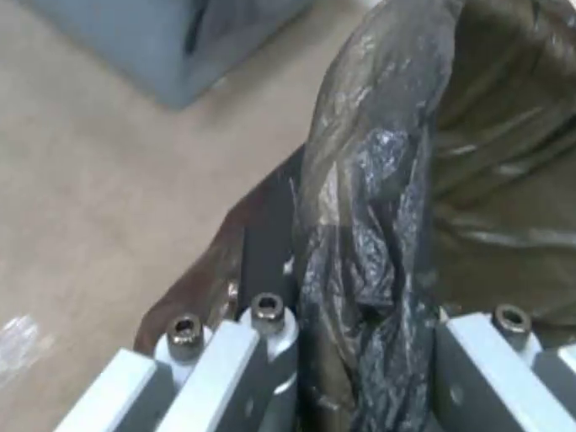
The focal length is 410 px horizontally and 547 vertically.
[request] Find the distance between the point at x=201, y=99 and the point at x=23, y=47. Measure in cm. Tell me briefly.
[reply] That's roughly 27.2 centimetres.
[request] How far from the camera would you say the point at x=207, y=146 is, in cm? Tell me briefly.
[reply] About 61.3 centimetres.
[request] Compute the norm of the vector from the point at x=228, y=198 to the point at x=261, y=87. Measure in cm. Tell me briefly.
[reply] Close to 24.6 centimetres.
[request] What's the camera depth reading for the point at x=185, y=79, in cm? Tell me briefly.
[reply] Depth: 57.6 centimetres.
[request] How far into the scene is the point at x=23, y=47, counting from the camera, in cm? Tell me briefly.
[reply] Around 59.3 centimetres.
[request] which one is more distant the point at x=261, y=87 or the point at x=228, y=198
Tell me briefly.
[reply] The more distant is the point at x=261, y=87.
[request] How long would a straight line from the point at x=207, y=146 to the point at x=185, y=79 be, in cm? Tell me briefly.
[reply] They're about 8.1 centimetres apart.
[request] What's the additional depth of the point at x=272, y=69 compared with the point at x=201, y=99, in cm? Tell me briefly.
[reply] It's 12.9 centimetres deeper.
